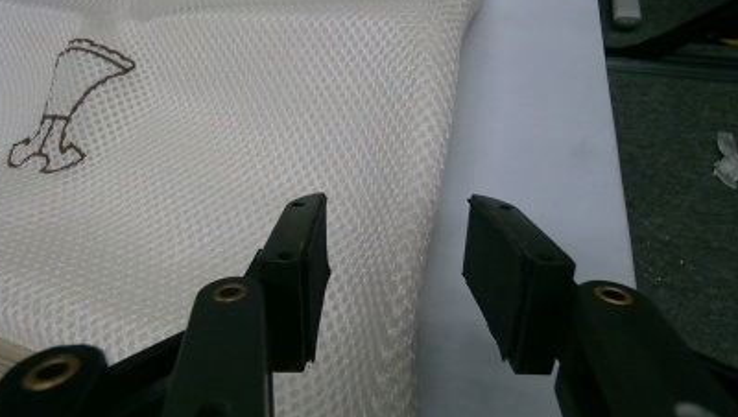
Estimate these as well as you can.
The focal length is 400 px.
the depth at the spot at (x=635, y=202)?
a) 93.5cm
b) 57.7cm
a
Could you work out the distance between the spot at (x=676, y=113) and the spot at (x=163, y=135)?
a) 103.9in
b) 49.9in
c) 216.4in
b
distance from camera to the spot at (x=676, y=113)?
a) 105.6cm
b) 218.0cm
a
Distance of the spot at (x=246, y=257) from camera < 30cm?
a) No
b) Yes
b
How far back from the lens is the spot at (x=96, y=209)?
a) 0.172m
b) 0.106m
a
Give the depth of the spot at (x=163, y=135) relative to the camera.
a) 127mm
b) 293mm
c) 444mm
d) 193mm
d
